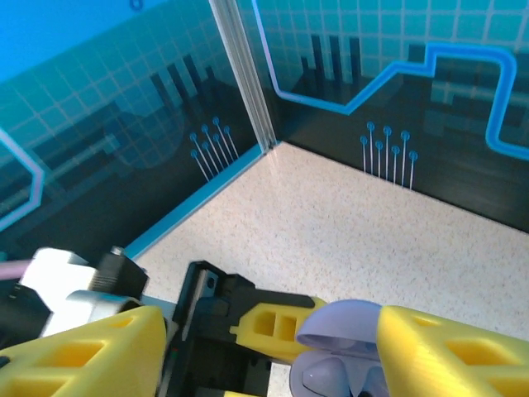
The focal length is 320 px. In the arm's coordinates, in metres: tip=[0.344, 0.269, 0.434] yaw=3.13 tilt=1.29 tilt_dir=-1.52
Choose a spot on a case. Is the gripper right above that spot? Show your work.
Case: at (335, 376)
Spot straight below the gripper: (298, 375)
Offset right in the picture: about 0.014 m
Offset up in the picture: about -0.002 m
Picture right, in the arm's axes = (cos(yaw), sin(yaw)) = (cos(3.13), sin(3.13)) = (-1.000, 0.012)
Picture up, in the arm's axes = (-sin(yaw), cos(yaw)) = (-0.012, -1.000)
Move = offset right * picture right + offset up * picture up = 0.014 * (-1.000, 0.012) + (-0.002) * (-0.012, -1.000) = (-0.014, 0.002) m
Target = tip + move = (0.344, 0.269) + (-0.014, 0.002) = (0.330, 0.271) m
Length of the move = sqrt((-0.014)^2 + 0.002^2) = 0.014 m
Lined up (within 0.02 m)? 0.014 < 0.02, so yes
